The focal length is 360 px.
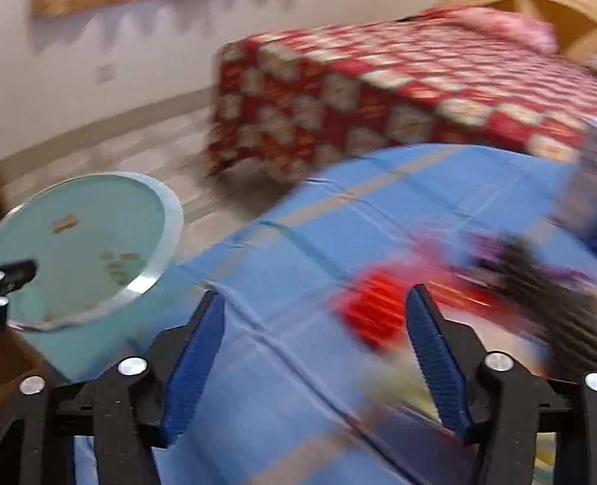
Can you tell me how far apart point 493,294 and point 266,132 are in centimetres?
94.7

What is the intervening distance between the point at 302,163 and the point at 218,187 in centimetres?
48.2

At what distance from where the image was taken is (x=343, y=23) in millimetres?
2319

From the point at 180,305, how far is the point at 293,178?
83.9cm

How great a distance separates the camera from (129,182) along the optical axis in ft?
1.213

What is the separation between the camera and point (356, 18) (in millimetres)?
2374

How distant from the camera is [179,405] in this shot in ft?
0.240

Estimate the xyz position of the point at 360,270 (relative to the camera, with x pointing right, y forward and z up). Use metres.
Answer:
(0.046, 0.271, -0.022)

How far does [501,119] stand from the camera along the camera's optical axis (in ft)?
1.909

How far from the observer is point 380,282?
23.0 cm

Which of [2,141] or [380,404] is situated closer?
[380,404]

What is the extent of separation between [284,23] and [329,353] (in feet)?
7.470

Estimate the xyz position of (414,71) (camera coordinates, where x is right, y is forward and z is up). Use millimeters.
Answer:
(275, 757, 399)

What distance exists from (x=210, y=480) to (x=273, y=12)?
228.8cm

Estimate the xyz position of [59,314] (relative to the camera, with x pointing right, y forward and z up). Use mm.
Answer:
(-310, 393, -101)

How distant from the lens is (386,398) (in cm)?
19.6

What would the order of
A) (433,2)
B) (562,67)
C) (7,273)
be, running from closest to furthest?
(7,273), (562,67), (433,2)

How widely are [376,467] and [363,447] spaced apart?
1.4 centimetres

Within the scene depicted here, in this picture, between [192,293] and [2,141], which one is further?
[2,141]

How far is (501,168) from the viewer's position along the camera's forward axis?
40.6cm

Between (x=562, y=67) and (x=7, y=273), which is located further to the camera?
(x=562, y=67)

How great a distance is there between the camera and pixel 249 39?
3.115 feet

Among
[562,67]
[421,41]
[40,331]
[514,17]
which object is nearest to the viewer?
[40,331]
